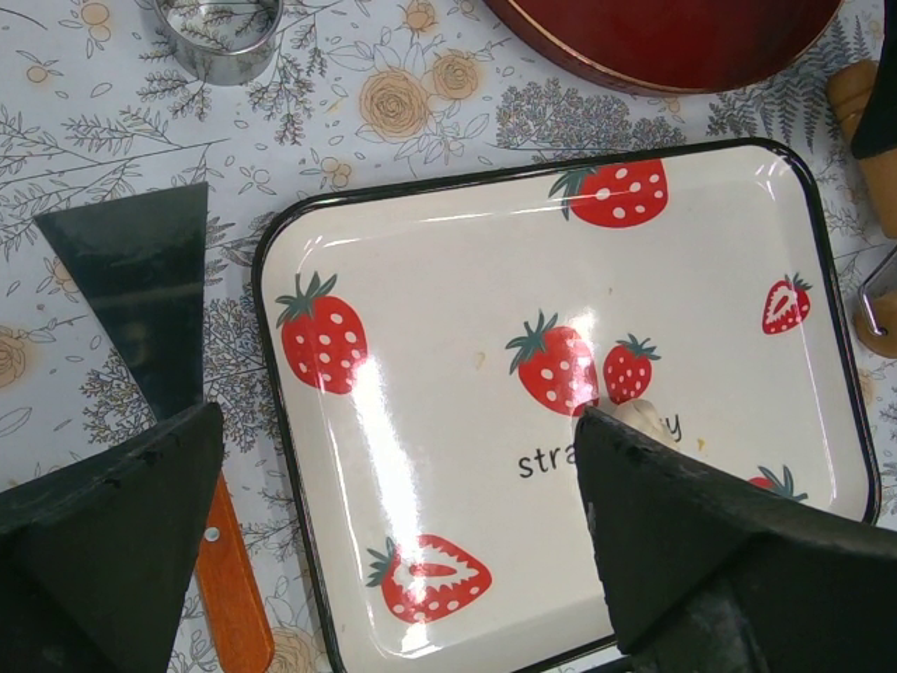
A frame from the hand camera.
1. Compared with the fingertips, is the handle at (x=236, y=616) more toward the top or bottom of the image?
The handle at (x=236, y=616) is nearer the bottom of the image than the fingertips.
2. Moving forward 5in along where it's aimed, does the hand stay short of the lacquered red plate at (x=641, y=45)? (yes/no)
Yes
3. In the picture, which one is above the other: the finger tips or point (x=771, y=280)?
In the picture, point (x=771, y=280) is above the finger tips.
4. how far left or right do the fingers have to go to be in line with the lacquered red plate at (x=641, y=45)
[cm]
Best guess: 14.9cm right.
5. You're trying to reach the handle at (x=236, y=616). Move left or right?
Left, that's it.
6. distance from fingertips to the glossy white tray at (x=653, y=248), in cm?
Something like 27.4cm.
